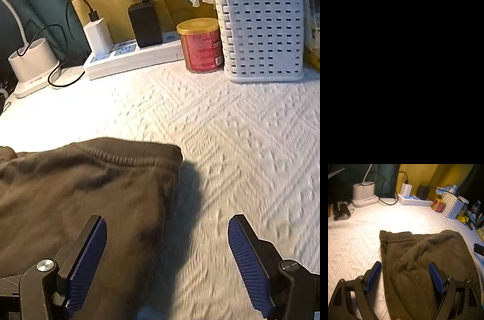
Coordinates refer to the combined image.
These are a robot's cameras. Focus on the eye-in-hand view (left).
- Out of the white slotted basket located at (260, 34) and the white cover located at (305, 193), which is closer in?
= white cover
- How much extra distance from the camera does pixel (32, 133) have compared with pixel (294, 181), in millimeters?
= 138
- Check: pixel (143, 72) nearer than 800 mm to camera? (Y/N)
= Y
